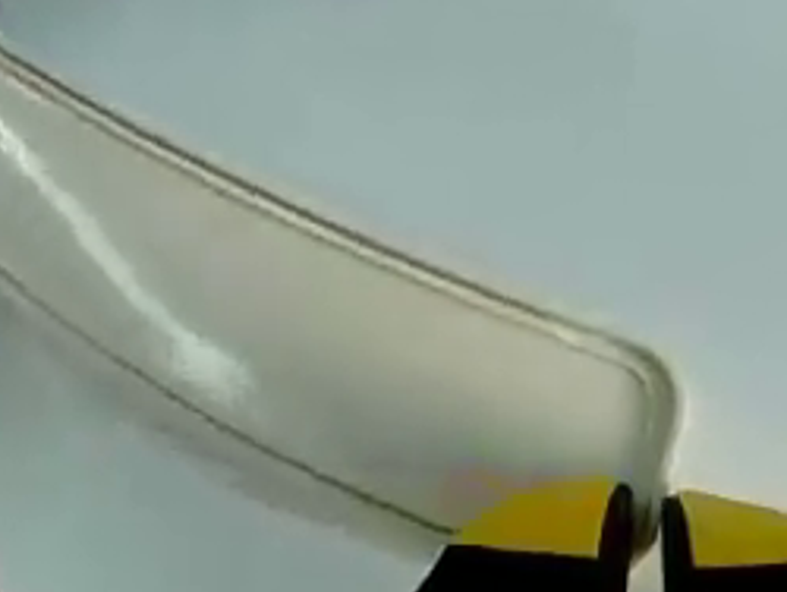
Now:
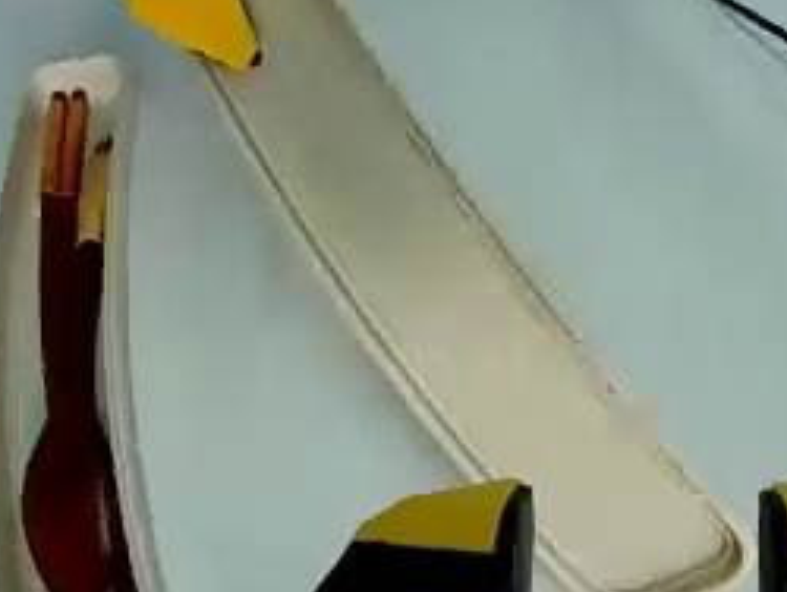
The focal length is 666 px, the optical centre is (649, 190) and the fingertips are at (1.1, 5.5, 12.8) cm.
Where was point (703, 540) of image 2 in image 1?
[623, 394]
